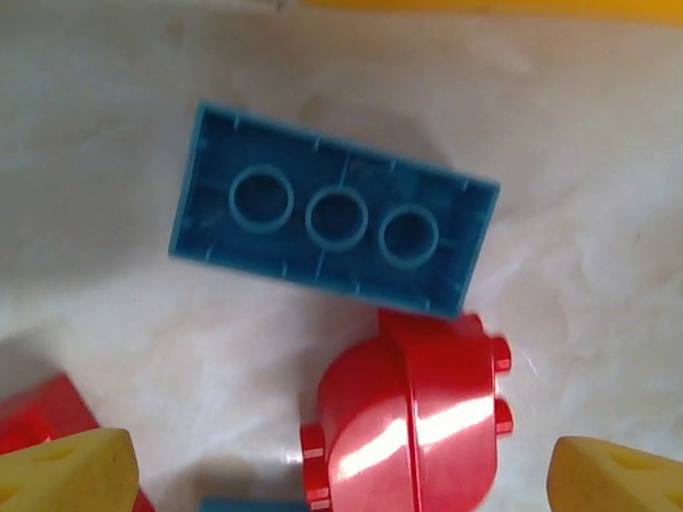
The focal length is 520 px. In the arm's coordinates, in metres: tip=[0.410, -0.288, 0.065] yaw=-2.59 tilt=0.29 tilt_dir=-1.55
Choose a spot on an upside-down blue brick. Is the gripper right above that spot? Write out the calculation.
Upside-down blue brick: pixel (336, 227)
Where the gripper would land: (325, 393)
Error right in the picture ≈ 0.002 m
Error up in the picture ≈ 0.039 m
Picture right, in the arm's axes = (cos(yaw), sin(yaw)) = (cos(-2.59), sin(-2.59)) = (-0.852, -0.524)
Picture up, in the arm's axes = (-sin(yaw), cos(yaw)) = (0.524, -0.852)
Move = error right · picture right + error up · picture up = 0.002 · (-0.852, -0.524) + 0.039 · (0.524, -0.852) = (0.019, -0.034) m
Goal = tip + move = (0.410, -0.288) + (0.019, -0.034) = (0.429, -0.322) m
Length of the move = √(0.019² + (-0.034)²) = 0.039 m
Lined up (within 0.02 m)? 0.039 ≥ 0.02, so no
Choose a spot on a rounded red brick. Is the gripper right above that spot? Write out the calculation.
Rounded red brick: pixel (407, 444)
Where the gripper would land: (325, 393)
Error right in the picture ≈ 0.016 m
Error up in the picture ≈ -0.008 m
Picture right, in the arm's axes = (cos(yaw), sin(yaw)) = (cos(-2.59), sin(-2.59)) = (-0.852, -0.524)
Picture up, in the arm's axes = (-sin(yaw), cos(yaw)) = (0.524, -0.852)
Move = error right · picture right + error up · picture up = 0.016 · (-0.852, -0.524) + (-0.008) · (0.524, -0.852) = (-0.018, -0.002) m
Goal = tip + move = (0.410, -0.288) + (-0.018, -0.002) = (0.392, -0.290) m
Length of the move = √((-0.018)² + (-0.002)²) = 0.018 m
Lined up (within 0.02 m)? 0.018 < 0.02, so yes
